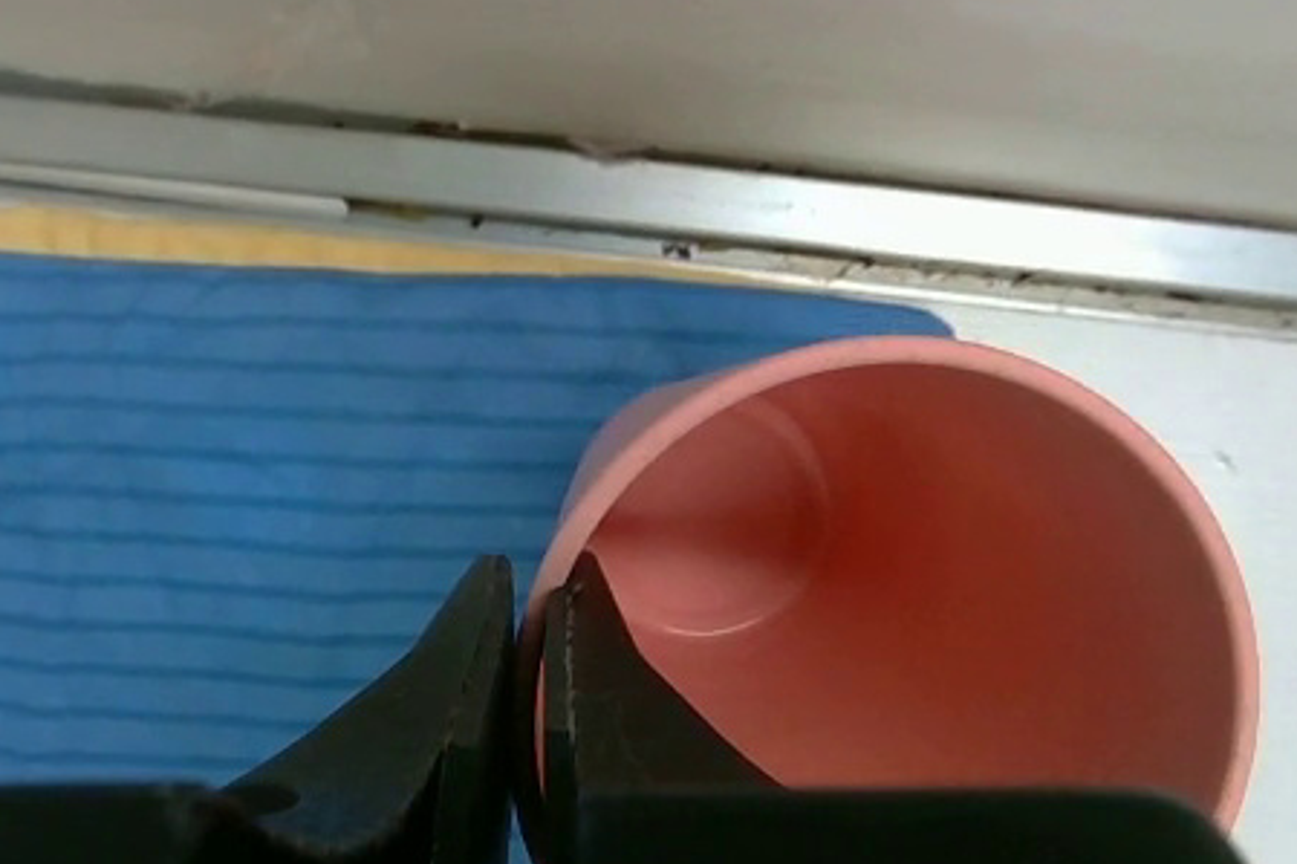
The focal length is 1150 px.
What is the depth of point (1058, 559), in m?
0.170
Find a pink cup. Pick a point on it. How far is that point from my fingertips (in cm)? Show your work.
Where the fingertips would meet: pixel (540, 572), depth ≈ 14.9 cm
Pink cup: pixel (922, 562), depth ≈ 20.6 cm
Forward = object depth - fingertip depth = 20.6 - 14.9 = 5.7 cm
Right of the fingertips ≈ 6.7 cm
Down from the fingertips ≈ 0.6 cm
Straight-line distance = sqrt(forward^2 + right^2 + down^2) = sqrt(5.7^2 + 6.7^2 + 0.6^2) = 8.8 cm
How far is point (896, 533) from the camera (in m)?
0.214
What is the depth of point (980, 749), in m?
0.178
